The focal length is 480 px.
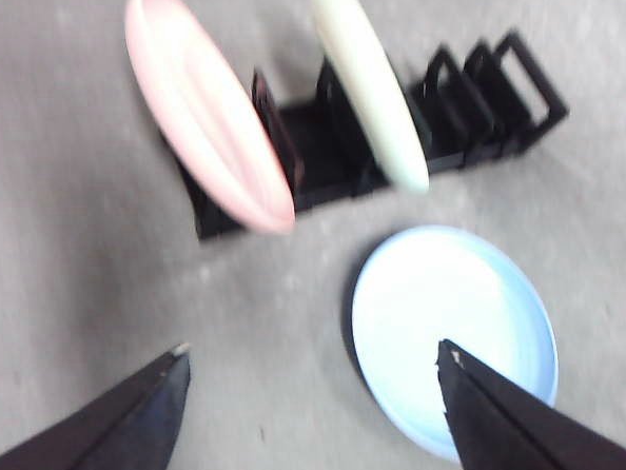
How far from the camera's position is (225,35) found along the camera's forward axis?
1.745ft

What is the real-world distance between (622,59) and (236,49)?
0.586m

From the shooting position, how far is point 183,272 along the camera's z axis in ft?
1.328

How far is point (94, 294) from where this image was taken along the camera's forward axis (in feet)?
1.240

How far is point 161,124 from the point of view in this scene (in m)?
0.295

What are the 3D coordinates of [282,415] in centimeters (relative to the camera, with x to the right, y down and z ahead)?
(-2.4, 14.3, 37.7)

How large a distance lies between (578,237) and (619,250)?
55 millimetres

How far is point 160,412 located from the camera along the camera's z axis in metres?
0.103

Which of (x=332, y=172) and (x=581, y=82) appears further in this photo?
(x=581, y=82)

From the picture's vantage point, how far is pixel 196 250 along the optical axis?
416mm

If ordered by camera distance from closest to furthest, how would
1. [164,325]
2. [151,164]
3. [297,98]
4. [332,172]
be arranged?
[164,325]
[151,164]
[332,172]
[297,98]

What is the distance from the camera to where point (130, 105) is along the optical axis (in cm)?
46.0

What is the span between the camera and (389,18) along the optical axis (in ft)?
2.025

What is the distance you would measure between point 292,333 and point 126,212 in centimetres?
17.6

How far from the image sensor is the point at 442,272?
1.558 ft

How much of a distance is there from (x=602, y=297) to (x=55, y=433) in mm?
562

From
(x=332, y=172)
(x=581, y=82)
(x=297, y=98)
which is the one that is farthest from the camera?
(x=581, y=82)

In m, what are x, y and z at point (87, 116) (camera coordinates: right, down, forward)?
(-0.206, -0.109, 0.444)

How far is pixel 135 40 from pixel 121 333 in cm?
21.3

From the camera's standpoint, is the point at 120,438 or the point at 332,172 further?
the point at 332,172

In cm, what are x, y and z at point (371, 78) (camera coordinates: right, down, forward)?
(4.1, -11.0, 33.8)

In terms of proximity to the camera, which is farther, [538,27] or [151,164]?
[538,27]

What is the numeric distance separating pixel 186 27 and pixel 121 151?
129mm
